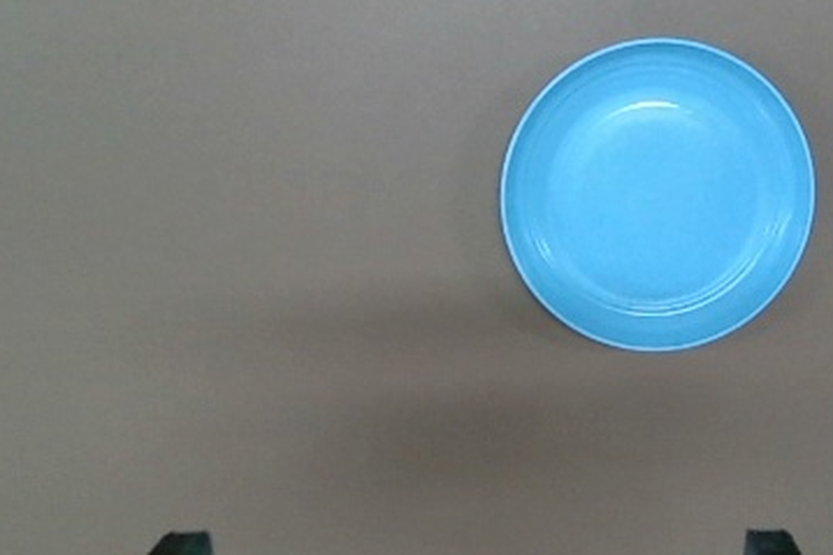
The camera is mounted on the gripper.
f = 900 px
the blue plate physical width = 8 inches
